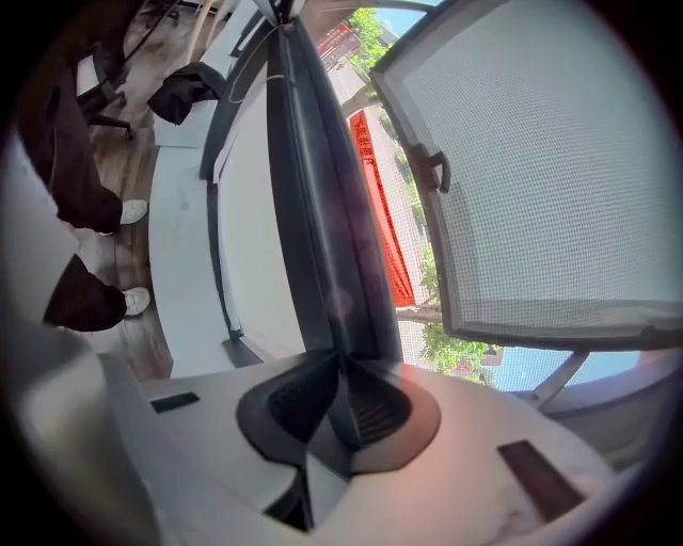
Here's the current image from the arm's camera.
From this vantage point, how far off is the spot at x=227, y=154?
54.4 centimetres
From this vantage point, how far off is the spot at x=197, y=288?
63.1 centimetres
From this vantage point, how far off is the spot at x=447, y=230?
32.6 centimetres
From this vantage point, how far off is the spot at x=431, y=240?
33.2 centimetres
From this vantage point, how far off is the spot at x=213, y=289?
68.4 centimetres
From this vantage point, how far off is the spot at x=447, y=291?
33.1 centimetres
